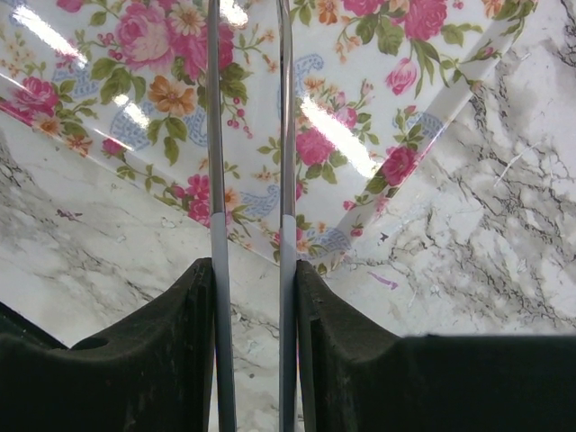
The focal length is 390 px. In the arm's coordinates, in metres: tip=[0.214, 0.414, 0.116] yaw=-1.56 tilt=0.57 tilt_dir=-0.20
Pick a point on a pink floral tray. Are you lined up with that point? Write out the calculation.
Pink floral tray: pixel (86, 67)
Where the gripper would land: (241, 201)
Gap right in the picture ≈ -0.078 m
Gap up in the picture ≈ 0.078 m
Picture right, in the arm's axes = (cos(yaw), sin(yaw)) = (cos(-1.56), sin(-1.56)) = (0.011, -1.000)
Picture up, in the arm's axes = (-sin(yaw), cos(yaw)) = (1.000, 0.011)
Move = gap right × picture right + gap up × picture up = -0.078 × (0.011, -1.000) + 0.078 × (1.000, 0.011) = (0.077, 0.079) m
Goal = tip + move = (0.214, 0.414) + (0.077, 0.079) = (0.291, 0.493) m
Length of the move = √(0.077² + 0.079²) = 0.110 m
Lined up (within 0.02 m)? 0.110 ≥ 0.02, so no
